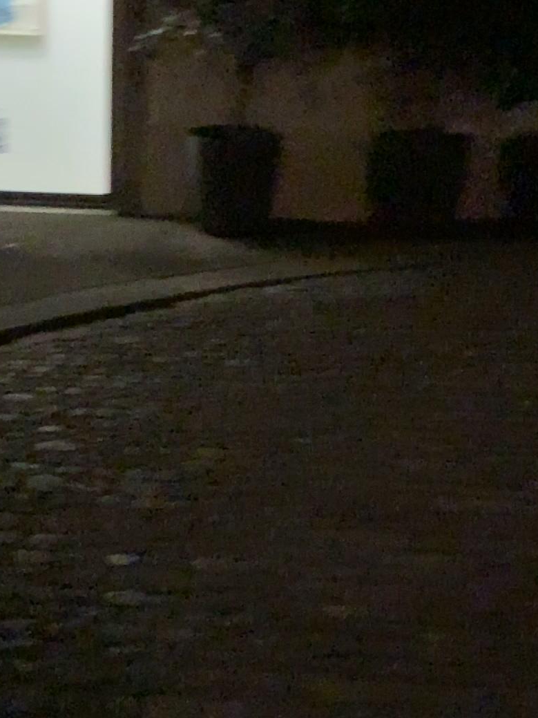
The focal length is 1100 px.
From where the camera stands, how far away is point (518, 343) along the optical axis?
15.0 feet

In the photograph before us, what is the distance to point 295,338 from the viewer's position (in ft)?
15.0

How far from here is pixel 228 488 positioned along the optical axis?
3.14 m

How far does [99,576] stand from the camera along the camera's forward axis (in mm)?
2645

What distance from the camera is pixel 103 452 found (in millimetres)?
3366

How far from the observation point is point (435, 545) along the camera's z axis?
284cm

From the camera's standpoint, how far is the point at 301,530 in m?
2.90

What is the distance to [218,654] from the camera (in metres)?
2.34

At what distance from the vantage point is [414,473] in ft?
10.7
